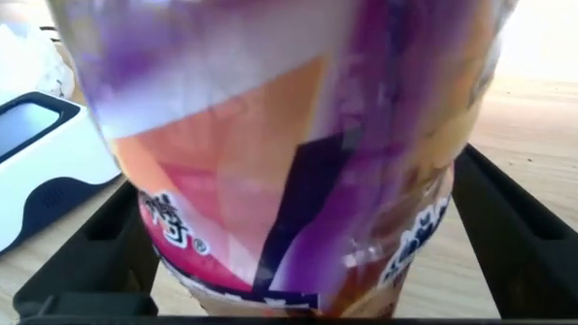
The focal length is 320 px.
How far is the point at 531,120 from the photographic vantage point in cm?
30.9

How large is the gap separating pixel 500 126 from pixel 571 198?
9.7 centimetres

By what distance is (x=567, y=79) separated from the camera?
1.051ft

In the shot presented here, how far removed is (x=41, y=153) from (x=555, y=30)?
454 mm

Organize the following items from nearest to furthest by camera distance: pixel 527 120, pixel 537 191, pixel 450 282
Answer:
pixel 450 282, pixel 537 191, pixel 527 120

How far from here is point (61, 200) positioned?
23.8cm

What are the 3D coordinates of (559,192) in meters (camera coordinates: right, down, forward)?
(0.203, 0.023, 0.235)

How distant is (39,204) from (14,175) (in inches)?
1.10

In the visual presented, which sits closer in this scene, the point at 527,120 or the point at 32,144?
the point at 32,144

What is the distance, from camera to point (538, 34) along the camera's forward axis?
0.307 meters

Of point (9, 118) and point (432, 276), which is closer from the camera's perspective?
point (432, 276)

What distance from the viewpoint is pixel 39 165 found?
21.8cm

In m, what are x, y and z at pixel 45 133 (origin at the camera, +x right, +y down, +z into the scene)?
(-0.170, -0.020, 0.220)

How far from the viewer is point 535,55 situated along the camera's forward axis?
0.319 metres

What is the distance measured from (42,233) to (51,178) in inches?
1.65

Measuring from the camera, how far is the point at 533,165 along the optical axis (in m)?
0.260

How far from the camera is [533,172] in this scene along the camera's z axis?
0.830ft
